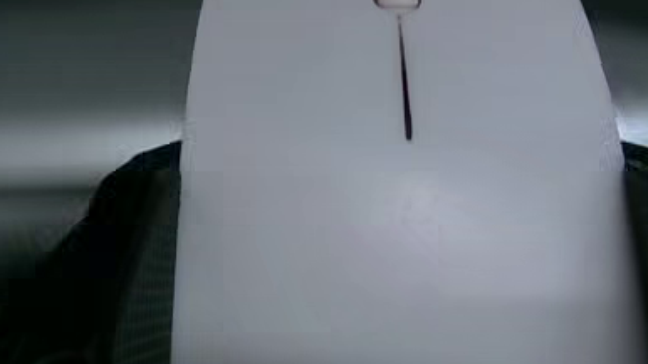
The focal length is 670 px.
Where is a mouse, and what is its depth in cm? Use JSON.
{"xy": [407, 301], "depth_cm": 7.5}
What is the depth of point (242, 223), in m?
0.079
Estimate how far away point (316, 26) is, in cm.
9.3
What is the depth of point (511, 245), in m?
0.078
